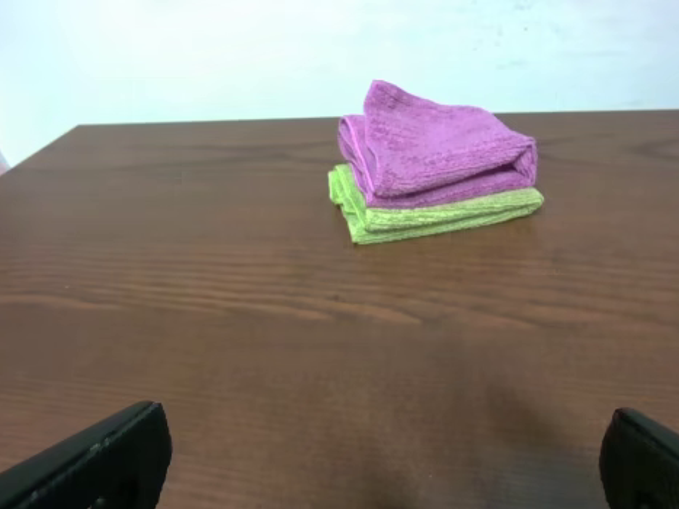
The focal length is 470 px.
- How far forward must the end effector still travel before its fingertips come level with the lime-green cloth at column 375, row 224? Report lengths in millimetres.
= 271
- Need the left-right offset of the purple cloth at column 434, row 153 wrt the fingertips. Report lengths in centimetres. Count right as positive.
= 4.1
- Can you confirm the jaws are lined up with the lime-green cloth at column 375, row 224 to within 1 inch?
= no
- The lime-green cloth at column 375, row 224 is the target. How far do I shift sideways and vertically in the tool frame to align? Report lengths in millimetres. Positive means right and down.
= -4, 62
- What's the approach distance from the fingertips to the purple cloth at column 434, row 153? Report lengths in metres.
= 0.295
